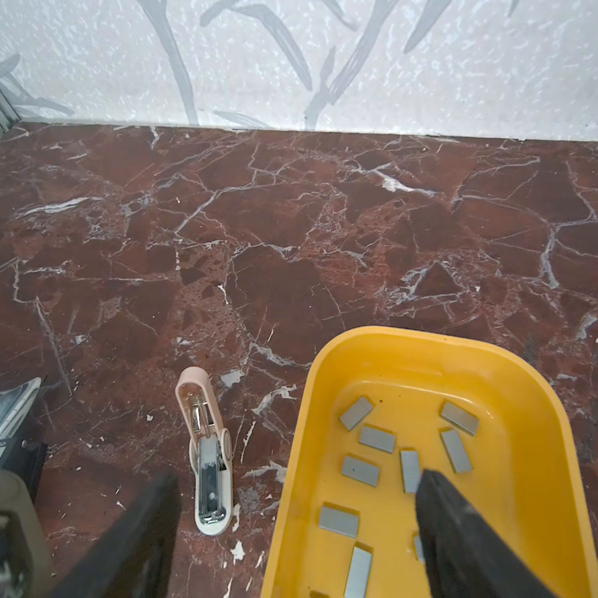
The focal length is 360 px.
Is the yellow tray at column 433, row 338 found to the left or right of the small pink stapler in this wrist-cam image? right
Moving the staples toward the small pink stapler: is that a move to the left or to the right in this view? left
